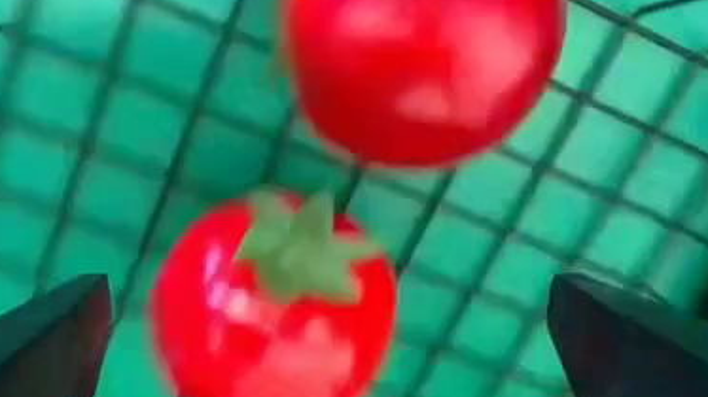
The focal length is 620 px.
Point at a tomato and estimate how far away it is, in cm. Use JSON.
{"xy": [423, 25], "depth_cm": 12.9}
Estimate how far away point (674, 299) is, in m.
0.25
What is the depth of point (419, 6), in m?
0.13
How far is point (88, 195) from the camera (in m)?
0.22
